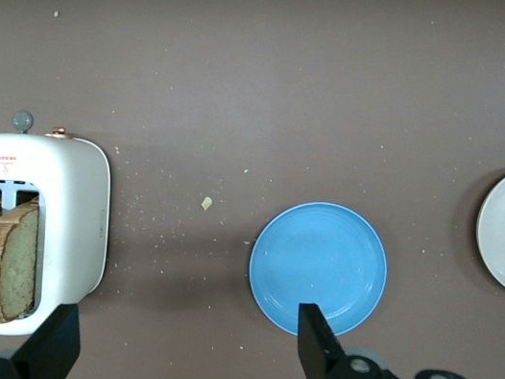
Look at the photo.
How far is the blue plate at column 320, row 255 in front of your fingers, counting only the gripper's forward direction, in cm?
37.9cm ahead.
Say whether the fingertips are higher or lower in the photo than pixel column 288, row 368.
In the photo, the fingertips appear higher than pixel column 288, row 368.
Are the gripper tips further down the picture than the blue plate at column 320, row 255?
Yes.
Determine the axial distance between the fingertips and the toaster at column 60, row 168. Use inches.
9.5in more.
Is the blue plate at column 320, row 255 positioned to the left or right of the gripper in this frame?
Right, judging by the image.
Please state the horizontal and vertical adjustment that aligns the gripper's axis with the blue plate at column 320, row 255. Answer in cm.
The gripper should go 16.7cm right and 9.6cm down.
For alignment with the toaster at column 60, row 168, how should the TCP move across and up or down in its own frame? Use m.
Shift 0.156m left and 0.043m up.
